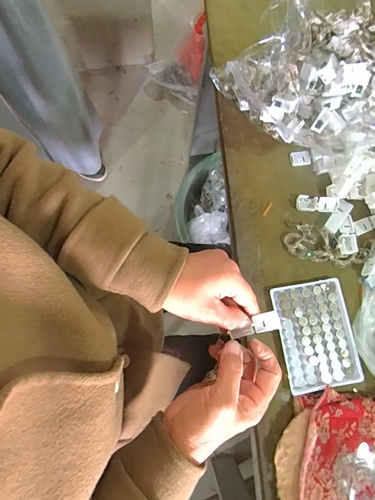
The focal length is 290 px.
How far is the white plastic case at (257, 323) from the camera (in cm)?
31.2
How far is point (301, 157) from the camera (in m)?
0.405
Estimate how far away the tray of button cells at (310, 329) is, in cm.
36.5
